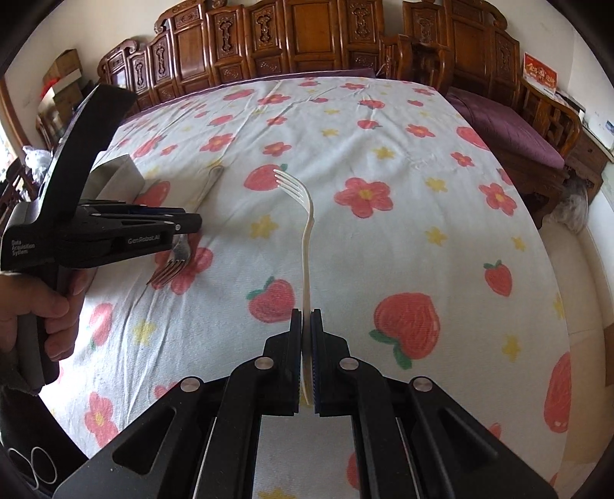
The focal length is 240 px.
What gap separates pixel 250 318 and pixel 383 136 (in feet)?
0.907

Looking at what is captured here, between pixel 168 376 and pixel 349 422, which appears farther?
pixel 168 376

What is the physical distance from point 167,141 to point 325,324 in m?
0.436

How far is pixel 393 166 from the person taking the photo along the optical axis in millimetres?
237

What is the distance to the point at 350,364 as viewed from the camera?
0.079 meters

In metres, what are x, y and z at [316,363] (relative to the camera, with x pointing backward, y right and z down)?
(-0.082, 0.004, 0.039)

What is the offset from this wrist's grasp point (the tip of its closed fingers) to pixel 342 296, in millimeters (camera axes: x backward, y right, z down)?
(-33, 24, -11)

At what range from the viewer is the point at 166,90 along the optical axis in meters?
1.012

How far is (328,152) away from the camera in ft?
0.850

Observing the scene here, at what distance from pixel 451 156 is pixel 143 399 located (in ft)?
1.368

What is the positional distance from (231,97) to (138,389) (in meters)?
0.585

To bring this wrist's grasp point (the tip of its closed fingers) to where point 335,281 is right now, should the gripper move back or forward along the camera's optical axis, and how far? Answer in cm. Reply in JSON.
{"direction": "forward", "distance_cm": 4.0}

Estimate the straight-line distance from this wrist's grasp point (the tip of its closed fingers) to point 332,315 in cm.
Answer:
3.1

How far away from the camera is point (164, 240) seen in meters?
0.127

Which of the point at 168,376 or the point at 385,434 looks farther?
the point at 168,376

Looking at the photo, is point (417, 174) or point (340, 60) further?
point (340, 60)

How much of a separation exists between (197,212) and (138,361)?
0.158 m

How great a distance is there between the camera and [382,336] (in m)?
0.144

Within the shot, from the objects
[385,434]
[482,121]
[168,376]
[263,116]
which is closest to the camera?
[385,434]

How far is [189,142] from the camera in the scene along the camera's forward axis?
0.331 metres

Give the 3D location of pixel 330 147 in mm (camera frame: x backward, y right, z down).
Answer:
(-266, 30, -137)

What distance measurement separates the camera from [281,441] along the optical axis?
0.368ft

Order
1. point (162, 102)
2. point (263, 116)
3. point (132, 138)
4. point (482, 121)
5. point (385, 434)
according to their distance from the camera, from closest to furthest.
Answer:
point (385, 434), point (263, 116), point (132, 138), point (482, 121), point (162, 102)

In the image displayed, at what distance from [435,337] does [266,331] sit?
0.380 feet

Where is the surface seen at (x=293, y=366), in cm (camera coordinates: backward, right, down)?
(-8.0, -0.4, 3.9)

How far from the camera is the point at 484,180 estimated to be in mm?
218

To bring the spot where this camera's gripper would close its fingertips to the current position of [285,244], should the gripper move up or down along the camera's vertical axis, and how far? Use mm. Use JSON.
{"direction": "up", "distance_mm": 48}
